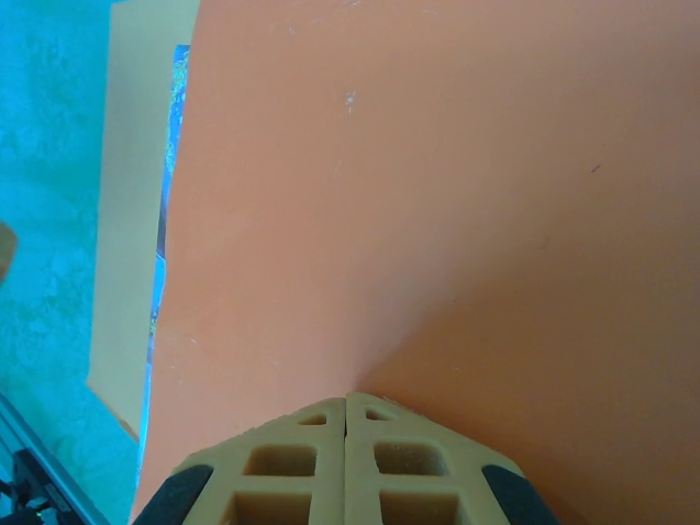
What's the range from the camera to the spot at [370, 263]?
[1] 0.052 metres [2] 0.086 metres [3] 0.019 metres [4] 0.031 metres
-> 2
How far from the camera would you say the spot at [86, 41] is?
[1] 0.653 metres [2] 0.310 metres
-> 2
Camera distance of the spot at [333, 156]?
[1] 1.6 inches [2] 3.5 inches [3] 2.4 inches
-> 2
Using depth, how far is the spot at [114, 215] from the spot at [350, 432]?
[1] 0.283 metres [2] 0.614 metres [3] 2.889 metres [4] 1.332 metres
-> 1
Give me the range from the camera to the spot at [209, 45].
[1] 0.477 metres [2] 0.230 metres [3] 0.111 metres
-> 3
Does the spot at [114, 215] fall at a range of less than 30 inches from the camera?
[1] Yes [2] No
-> 1
